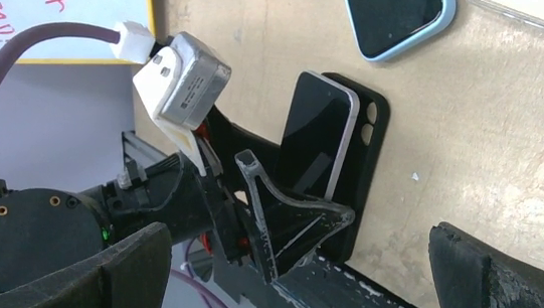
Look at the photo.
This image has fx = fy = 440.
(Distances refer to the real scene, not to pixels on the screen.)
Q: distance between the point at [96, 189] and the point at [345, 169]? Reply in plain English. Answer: The actual distance between the point at [96, 189] and the point at [345, 169] is close to 18.1 centimeters.
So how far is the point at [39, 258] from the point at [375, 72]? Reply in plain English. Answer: The straight-line distance between the point at [39, 258] and the point at [375, 72] is 23.9 centimeters.
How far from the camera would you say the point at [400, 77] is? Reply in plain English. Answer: The z-distance from the camera to the point at [400, 77] is 29.8 centimeters.
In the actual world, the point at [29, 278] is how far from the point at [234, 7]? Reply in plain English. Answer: Going straight from the point at [29, 278] to the point at [234, 7] covers 33.4 centimeters.
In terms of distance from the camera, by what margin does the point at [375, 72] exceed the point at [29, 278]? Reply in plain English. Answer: Relative to the point at [29, 278], the point at [375, 72] is further back by 10.9 centimeters.
